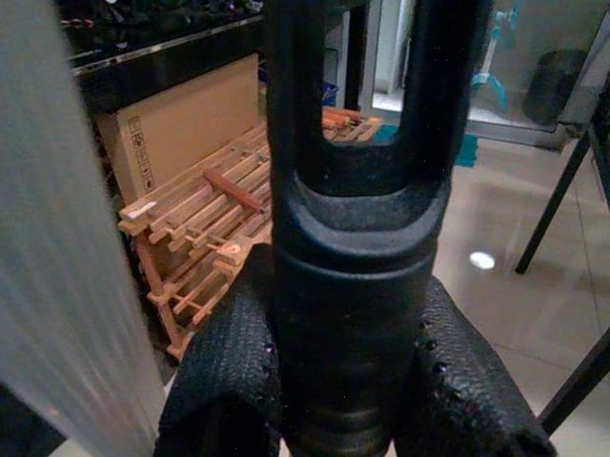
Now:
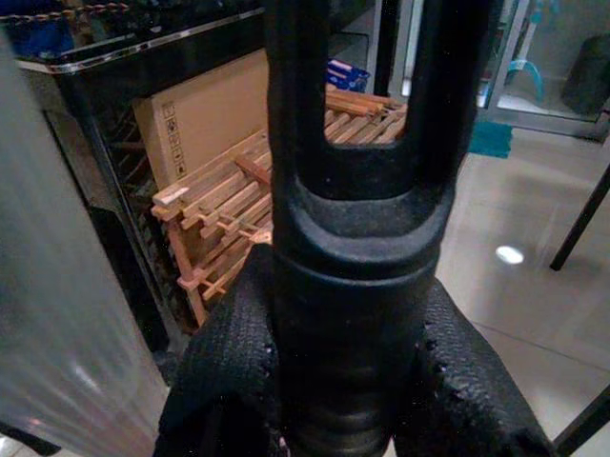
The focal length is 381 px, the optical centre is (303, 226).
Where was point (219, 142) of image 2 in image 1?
[188, 156]
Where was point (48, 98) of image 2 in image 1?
hidden
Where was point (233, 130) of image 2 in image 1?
[203, 144]
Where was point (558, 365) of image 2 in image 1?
[526, 366]
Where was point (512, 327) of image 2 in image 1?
[482, 331]
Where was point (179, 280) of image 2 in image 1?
[149, 295]
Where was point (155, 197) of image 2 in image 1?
[122, 212]
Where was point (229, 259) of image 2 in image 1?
[199, 272]
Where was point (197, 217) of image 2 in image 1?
[165, 231]
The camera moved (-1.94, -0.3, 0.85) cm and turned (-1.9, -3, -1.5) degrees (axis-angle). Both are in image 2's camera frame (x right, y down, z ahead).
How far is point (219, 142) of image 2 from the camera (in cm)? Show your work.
Same point in image 1: (188, 156)
Lens distortion: small
Corrected for the turn = (188, 156) rotated by (1.9, 3, 1.5) degrees = (211, 141)
Parallax in x = 211 - 219 = -8 px, too small to triangulate
Depth: about 82.7 cm
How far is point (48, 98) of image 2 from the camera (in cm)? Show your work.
Same point in image 1: hidden, so can't triangulate
Depth: about 52.5 cm
